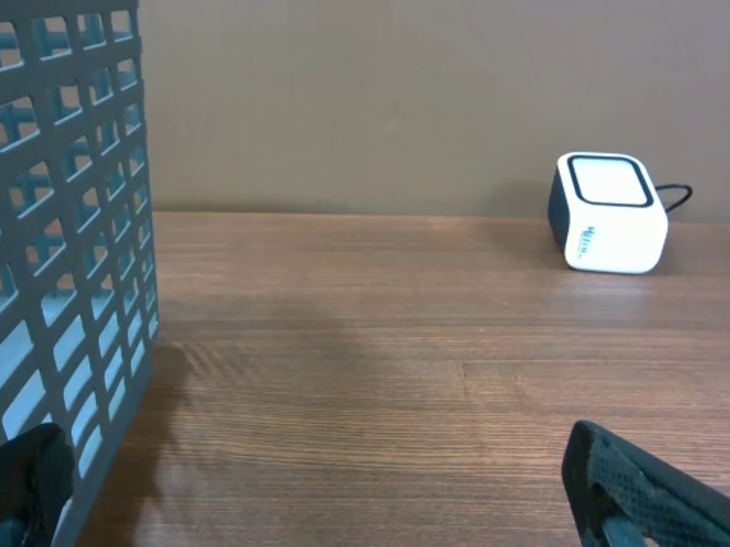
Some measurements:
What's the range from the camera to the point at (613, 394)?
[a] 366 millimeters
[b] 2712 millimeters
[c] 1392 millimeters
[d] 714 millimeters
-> [a]
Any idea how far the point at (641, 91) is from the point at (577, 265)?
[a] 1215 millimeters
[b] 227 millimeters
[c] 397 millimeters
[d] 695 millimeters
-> [b]
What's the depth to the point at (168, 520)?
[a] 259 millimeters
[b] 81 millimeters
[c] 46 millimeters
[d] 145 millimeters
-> [a]
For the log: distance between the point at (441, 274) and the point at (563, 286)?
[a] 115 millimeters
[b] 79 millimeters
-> [a]
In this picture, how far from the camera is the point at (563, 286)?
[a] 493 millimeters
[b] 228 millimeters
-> [a]
